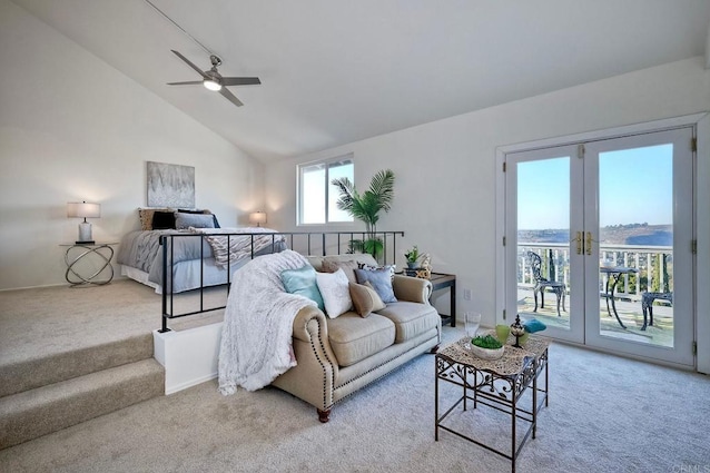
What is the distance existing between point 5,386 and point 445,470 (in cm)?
254

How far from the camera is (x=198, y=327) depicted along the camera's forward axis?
250cm

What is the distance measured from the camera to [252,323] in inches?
88.5

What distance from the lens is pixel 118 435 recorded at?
1.82 m

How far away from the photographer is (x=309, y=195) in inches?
237

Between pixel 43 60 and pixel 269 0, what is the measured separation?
3.65m

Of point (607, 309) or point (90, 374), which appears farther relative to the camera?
point (607, 309)

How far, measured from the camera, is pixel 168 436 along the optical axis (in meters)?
1.81

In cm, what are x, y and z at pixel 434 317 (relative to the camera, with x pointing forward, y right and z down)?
(287, 71, 73)

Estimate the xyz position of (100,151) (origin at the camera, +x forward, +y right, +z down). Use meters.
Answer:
(4.82, -3.82, -1.27)

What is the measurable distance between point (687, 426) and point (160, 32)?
5917 mm

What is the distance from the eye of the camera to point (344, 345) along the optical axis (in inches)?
79.4

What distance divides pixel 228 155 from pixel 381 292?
4883 mm

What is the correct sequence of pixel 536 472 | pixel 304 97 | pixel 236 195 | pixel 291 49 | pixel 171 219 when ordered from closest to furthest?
pixel 536 472
pixel 291 49
pixel 304 97
pixel 171 219
pixel 236 195

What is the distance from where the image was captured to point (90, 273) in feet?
15.7

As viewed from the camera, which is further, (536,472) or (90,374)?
(90,374)

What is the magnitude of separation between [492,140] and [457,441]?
9.91ft

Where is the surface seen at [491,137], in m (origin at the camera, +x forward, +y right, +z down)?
(3.60, 1.53, -1.11)

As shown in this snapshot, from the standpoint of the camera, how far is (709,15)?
2.21 m

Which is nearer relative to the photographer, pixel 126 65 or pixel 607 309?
pixel 607 309

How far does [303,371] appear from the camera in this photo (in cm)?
202

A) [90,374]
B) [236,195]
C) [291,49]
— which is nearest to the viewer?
[90,374]

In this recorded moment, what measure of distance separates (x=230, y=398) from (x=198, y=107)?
4.85 m
